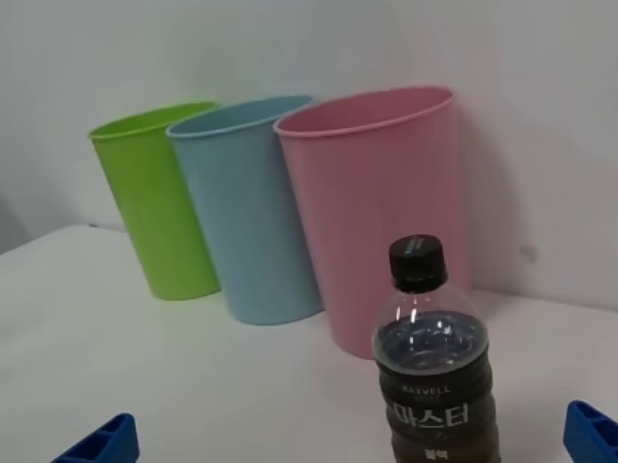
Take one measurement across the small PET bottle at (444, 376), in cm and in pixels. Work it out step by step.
True span ≈ 6.7 cm
Opposite edges: (379, 383), (492, 371)
Apparent span = √((492 − 379)² + (383 − 371)²) = 114 px
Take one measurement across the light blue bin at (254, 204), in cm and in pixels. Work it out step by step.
True span ≈ 26.0 cm
Opposite edges: (240, 103), (248, 323)
Apparent span = √((248 − 240)² + (323 − 103)²) = 220 px
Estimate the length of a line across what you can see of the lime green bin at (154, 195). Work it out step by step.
True span ≈ 25.2 cm
Opposite edges: (152, 112), (155, 296)
Apparent span = √((155 − 152)² + (296 − 112)²) = 184 px
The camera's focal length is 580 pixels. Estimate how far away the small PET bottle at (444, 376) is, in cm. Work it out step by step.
Distance = focal length × true span / apparent span = 580 × 6.7 / 114 = 34.1 cm
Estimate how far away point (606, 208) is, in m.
0.514
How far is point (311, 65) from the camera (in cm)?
64.2
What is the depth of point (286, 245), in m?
0.603
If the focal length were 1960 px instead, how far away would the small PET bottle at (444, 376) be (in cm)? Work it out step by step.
Distance = focal length × true span / apparent span = 1960 × 6.7 / 114 = 115.2 cm
